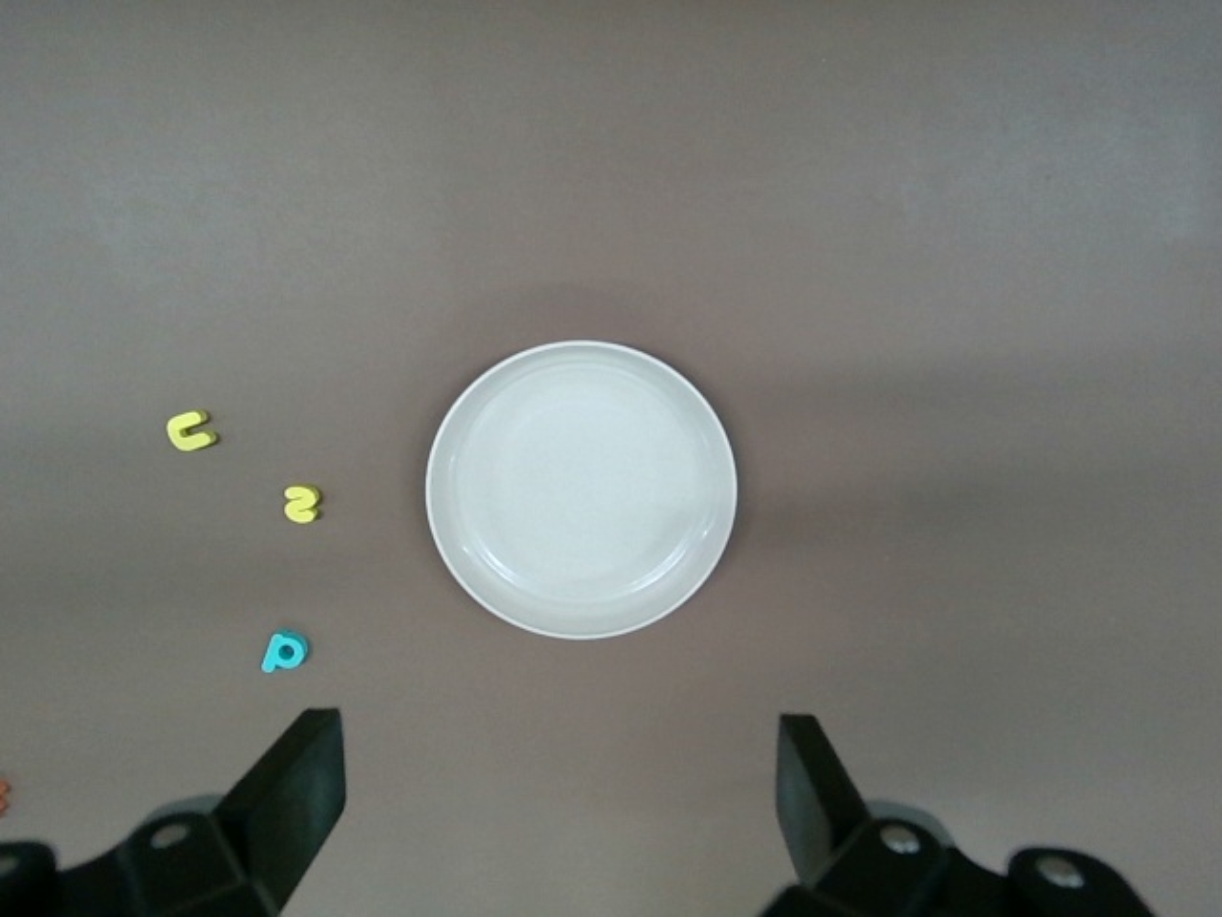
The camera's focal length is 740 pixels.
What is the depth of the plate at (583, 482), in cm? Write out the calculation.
Physical span ≈ 19.7 cm
Edge pixels: (426, 490), (736, 490)
Apparent span = 736 − 426 = 310 px
Distance = focal length × physical span / apparent span = 740 × 19.7 / 310 = 47.0 cm
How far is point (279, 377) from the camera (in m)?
0.47
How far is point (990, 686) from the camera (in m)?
0.54
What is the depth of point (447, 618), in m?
0.51
